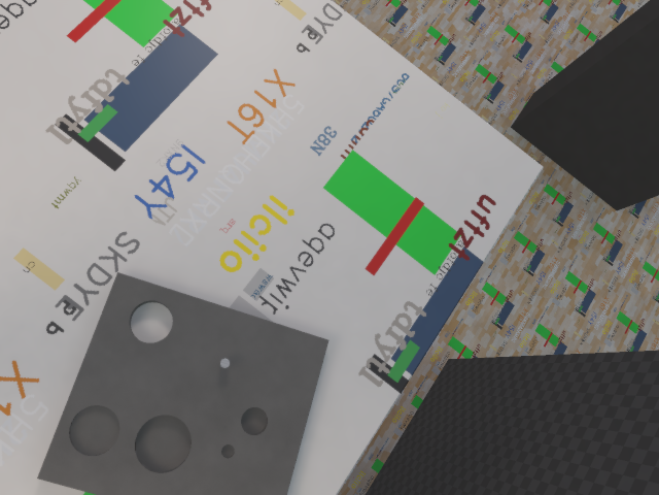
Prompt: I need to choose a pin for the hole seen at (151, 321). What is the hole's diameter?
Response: 3.9 centimeters

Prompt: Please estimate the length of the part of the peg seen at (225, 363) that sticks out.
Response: 1.4 centimeters

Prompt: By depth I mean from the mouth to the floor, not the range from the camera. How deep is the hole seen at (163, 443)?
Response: 0.9 centimeters

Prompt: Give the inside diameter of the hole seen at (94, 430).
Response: 4.2 centimeters

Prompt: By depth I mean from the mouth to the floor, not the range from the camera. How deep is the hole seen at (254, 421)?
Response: 0.9 centimeters

